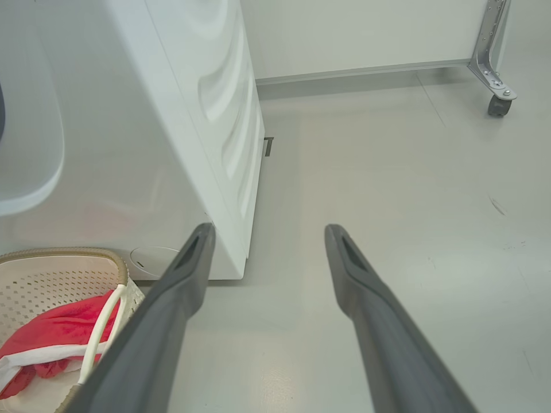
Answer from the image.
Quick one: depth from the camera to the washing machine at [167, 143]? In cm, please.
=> 23.5 cm.
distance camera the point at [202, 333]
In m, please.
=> 0.407 m.
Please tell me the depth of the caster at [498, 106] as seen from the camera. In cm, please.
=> 64.1 cm.
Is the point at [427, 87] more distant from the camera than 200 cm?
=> Nope.
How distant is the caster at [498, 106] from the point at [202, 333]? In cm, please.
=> 76.8 cm.
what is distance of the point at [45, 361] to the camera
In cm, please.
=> 32.3 cm.
